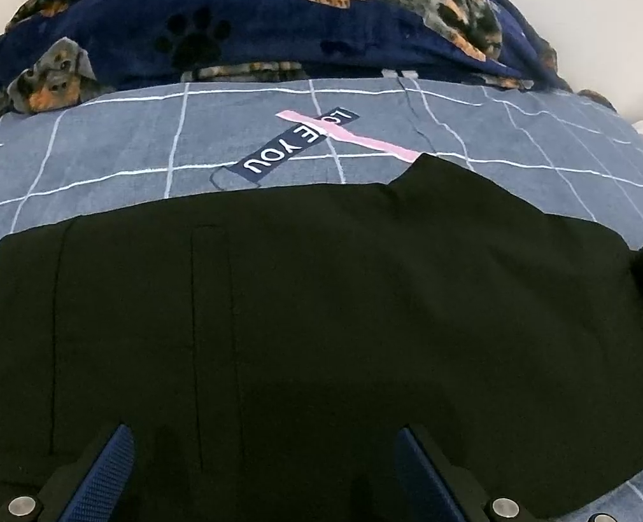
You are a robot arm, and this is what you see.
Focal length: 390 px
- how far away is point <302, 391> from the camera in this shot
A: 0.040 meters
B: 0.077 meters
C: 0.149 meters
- C
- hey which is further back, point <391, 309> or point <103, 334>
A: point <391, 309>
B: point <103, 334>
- A
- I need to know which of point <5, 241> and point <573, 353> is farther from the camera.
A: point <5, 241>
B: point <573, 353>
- B
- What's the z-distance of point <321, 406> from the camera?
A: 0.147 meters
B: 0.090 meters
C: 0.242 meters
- A
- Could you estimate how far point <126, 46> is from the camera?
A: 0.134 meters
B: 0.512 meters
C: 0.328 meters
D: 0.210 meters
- C
